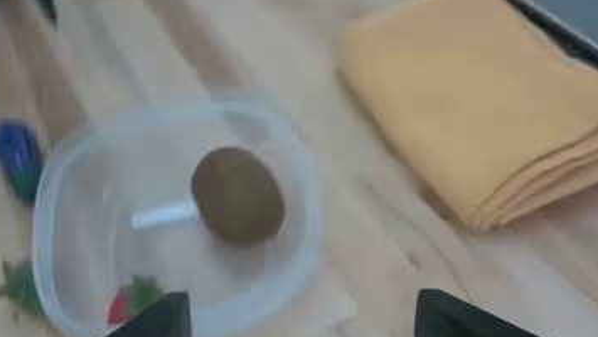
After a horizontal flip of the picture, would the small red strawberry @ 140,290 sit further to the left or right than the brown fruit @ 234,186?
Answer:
Right.
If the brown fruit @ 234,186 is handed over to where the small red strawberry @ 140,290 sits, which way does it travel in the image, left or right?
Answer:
Left.
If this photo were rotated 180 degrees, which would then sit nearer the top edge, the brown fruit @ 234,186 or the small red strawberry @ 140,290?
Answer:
The small red strawberry.
